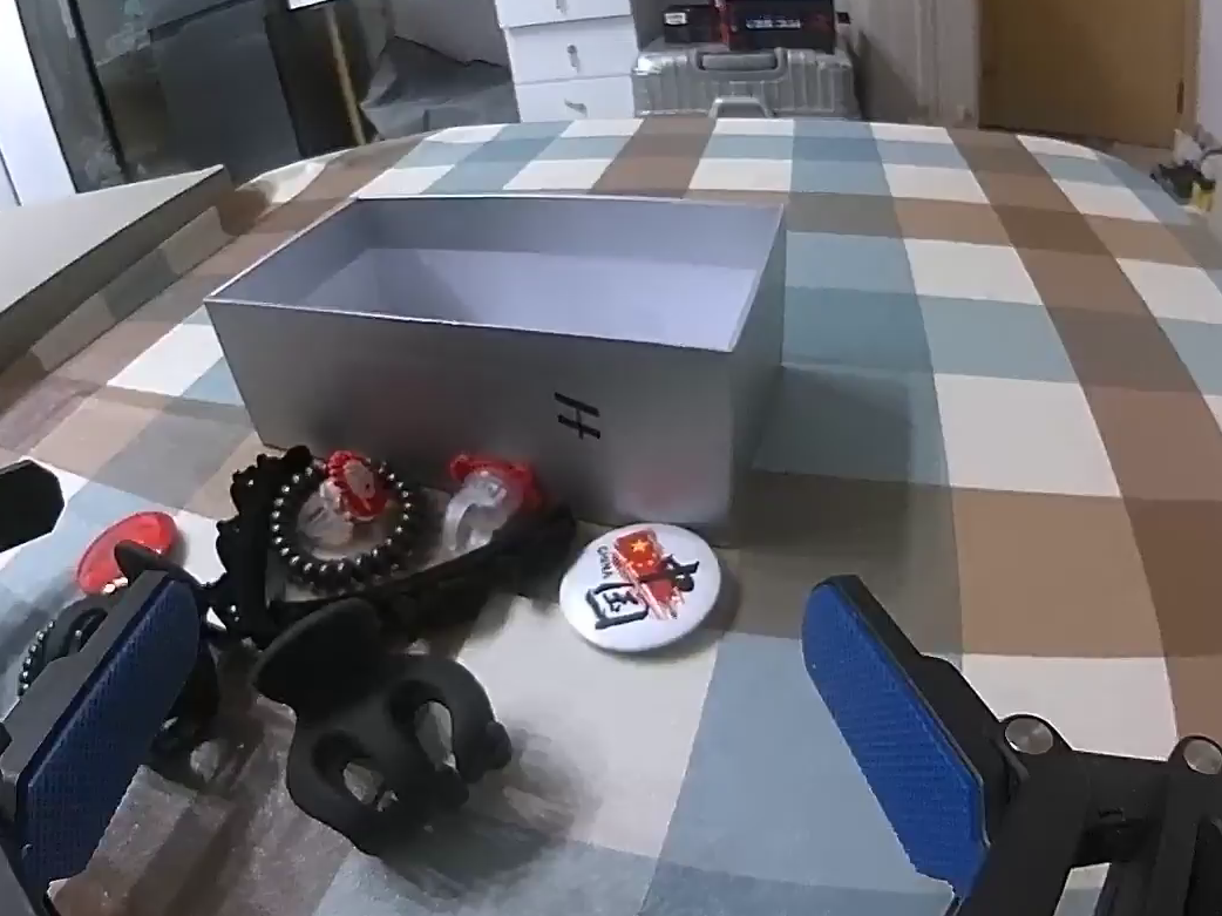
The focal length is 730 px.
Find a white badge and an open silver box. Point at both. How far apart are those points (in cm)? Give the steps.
White badge: pixel (639, 588), depth ≈ 17.8 cm
Open silver box: pixel (484, 400), depth ≈ 19.9 cm
Offset in the image plane ≈ 6.2 cm
Depth offset = 19.9 - 17.8 = 2.1 cm
Total distance = √(offset in the image plane² + depth offset²) = √(6.2² + 2.1²) = 6.5 cm
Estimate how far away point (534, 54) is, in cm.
169.7
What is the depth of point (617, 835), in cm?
12.9
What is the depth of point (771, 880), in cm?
11.2
